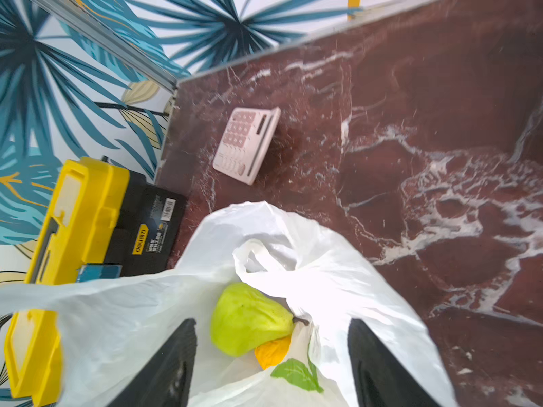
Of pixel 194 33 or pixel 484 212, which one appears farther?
pixel 194 33

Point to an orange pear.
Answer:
(273, 350)

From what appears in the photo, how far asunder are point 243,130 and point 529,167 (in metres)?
0.362

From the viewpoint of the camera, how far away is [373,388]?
0.261 ft

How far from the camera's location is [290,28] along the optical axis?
41.9 centimetres

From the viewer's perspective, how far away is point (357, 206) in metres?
0.297

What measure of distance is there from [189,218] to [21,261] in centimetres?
34.0

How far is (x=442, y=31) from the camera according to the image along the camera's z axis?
280 millimetres

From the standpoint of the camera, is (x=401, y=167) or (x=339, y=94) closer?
(x=401, y=167)

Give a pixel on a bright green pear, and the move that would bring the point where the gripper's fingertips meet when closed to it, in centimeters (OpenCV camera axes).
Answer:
(249,319), offset (-2.0, 5.0, 11.6)

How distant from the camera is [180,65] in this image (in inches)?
23.33

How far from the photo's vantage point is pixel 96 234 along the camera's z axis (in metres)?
0.355

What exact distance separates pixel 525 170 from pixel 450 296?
13.3 centimetres

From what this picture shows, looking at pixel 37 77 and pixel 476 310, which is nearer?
pixel 476 310

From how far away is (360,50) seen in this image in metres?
0.337

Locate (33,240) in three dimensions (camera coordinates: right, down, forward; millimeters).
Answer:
(-489, 70, 467)

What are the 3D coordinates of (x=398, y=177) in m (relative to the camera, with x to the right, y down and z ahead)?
(0.153, -0.029, 0.277)

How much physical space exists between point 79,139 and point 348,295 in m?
0.631

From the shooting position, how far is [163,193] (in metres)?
0.439

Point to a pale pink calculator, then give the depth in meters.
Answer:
(246, 144), 0.390 meters
